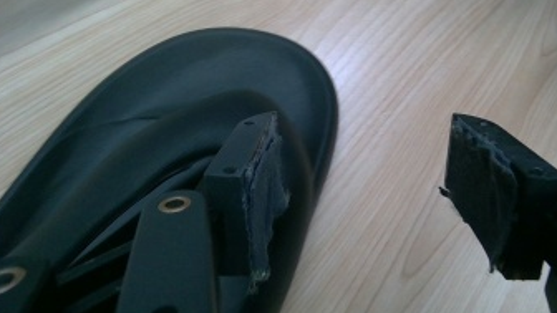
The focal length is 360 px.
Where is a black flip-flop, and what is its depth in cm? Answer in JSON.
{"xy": [224, 80], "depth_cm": 18.5}
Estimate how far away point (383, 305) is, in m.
0.163
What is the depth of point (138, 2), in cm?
20.2
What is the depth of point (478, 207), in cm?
9.0
